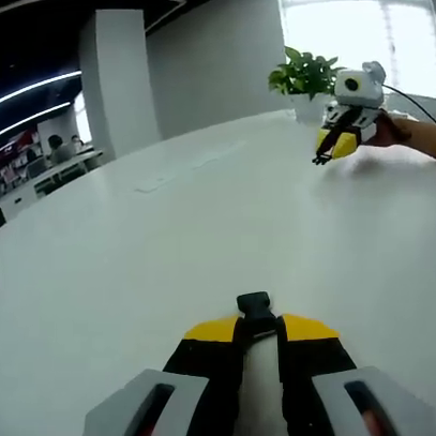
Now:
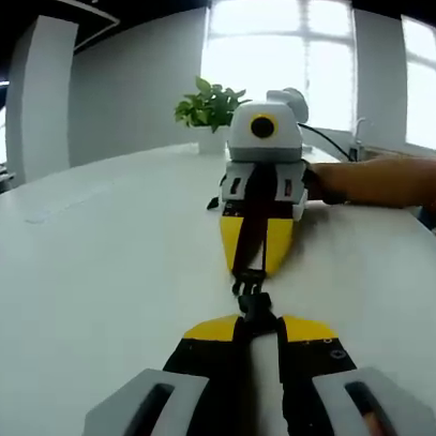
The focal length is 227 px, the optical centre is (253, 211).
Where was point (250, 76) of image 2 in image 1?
[334, 42]
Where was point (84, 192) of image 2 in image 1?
[190, 161]
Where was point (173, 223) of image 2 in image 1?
[294, 188]
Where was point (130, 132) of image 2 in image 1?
[219, 102]
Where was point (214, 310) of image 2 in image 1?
[347, 267]
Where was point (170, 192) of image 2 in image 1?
[282, 159]
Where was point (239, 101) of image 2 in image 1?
[332, 68]
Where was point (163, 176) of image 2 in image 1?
[269, 143]
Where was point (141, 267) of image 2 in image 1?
[274, 228]
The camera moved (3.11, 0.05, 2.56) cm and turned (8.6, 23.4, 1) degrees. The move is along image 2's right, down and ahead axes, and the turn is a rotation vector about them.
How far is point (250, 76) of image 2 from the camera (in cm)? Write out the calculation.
Match in image 1: (334, 42)
Lens distortion: too large to triangulate
Depth by eye ≈ 206.9 cm
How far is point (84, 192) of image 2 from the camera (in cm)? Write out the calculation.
Match in image 1: (190, 161)
Lens distortion: too large to triangulate
Depth by eye ≈ 40.3 cm
